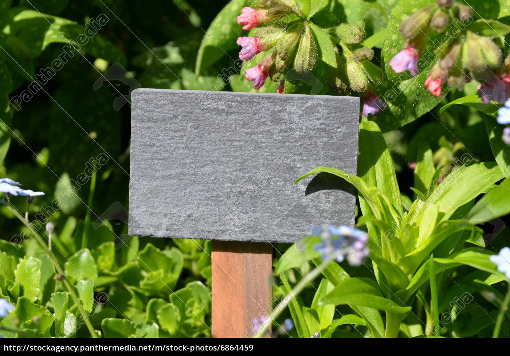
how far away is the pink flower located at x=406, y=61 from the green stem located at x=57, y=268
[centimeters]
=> Around 16.7 cm
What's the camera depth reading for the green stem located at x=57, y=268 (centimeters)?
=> Around 28.4 cm
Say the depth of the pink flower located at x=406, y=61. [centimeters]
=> Around 28.6 cm
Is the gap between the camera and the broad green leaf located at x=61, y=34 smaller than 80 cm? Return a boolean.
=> True
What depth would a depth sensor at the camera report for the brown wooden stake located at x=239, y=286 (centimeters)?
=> Around 30.8 cm
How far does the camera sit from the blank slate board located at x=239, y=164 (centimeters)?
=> Around 29.8 cm
